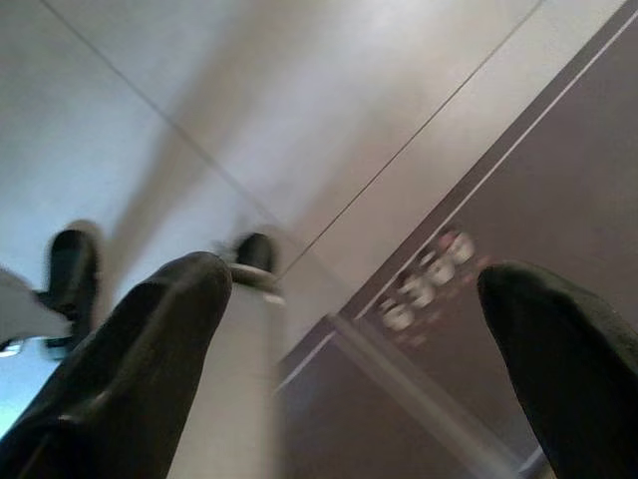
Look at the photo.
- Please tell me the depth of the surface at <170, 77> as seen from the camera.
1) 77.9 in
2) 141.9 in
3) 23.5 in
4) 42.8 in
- 3) 23.5 in
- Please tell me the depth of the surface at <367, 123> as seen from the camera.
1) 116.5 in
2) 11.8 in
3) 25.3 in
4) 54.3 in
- 3) 25.3 in
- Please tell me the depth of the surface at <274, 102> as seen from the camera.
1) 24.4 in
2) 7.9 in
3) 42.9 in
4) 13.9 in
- 1) 24.4 in
